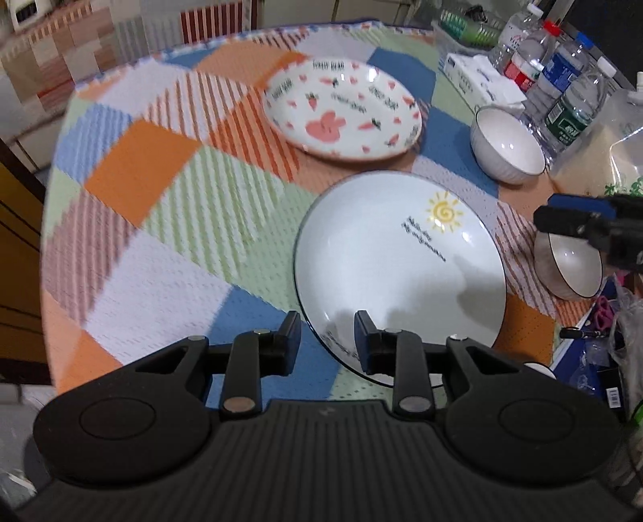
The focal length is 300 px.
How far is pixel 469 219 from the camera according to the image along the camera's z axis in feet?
0.90

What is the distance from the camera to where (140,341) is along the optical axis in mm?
224

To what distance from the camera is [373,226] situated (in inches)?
10.67

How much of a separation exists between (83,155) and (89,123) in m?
0.07

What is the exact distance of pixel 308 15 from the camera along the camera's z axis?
0.99 metres

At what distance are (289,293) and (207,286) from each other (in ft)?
0.24

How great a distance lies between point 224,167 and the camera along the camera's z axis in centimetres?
30.7

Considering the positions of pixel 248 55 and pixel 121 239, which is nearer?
pixel 121 239

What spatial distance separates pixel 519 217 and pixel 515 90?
231 mm

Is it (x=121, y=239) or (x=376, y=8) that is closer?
(x=121, y=239)

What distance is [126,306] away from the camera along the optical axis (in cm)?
23.3

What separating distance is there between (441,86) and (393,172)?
0.943 feet

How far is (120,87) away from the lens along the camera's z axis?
0.34 metres

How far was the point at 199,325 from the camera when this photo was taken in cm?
24.0

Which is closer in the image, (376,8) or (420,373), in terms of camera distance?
(420,373)

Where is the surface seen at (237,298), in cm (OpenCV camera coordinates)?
(-7.7, 4.3, 25.4)

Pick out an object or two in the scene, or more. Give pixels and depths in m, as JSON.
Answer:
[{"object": "round ceramic plate", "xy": [397, 277], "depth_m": 0.259}, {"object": "rabbit-print plate", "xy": [341, 109], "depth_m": 0.356}]

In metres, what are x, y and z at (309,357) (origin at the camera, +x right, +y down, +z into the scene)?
(-0.013, 0.091, 0.242)
